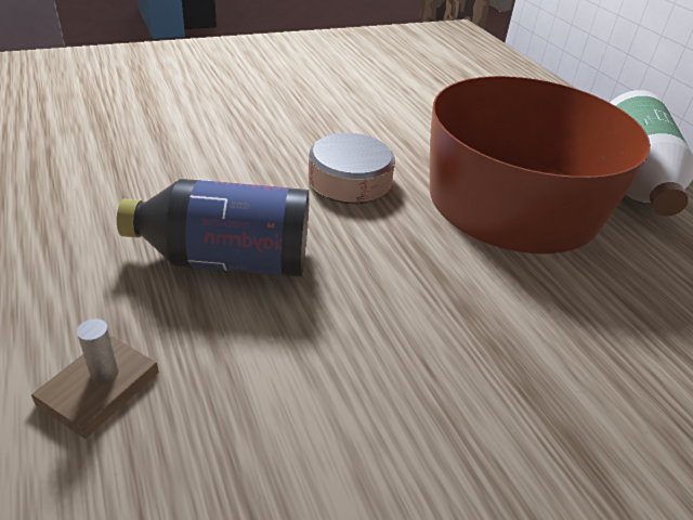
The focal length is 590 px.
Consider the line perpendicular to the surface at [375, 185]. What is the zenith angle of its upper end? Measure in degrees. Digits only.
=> 90
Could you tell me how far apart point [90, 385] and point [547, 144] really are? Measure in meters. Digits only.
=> 0.509
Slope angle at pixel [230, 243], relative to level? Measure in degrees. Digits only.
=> 73
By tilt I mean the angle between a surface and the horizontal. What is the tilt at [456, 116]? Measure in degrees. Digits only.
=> 83
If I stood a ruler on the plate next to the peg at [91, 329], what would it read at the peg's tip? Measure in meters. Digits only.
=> 0.042
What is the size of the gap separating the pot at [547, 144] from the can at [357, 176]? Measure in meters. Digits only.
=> 0.033
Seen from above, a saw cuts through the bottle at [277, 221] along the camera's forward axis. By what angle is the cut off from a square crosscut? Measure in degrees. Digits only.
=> 2
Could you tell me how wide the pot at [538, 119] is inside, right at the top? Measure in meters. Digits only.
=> 0.192
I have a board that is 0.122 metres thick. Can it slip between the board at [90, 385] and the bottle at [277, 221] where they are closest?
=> no
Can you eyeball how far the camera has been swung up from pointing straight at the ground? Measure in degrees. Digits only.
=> 50
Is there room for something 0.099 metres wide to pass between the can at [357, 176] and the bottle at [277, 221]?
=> no
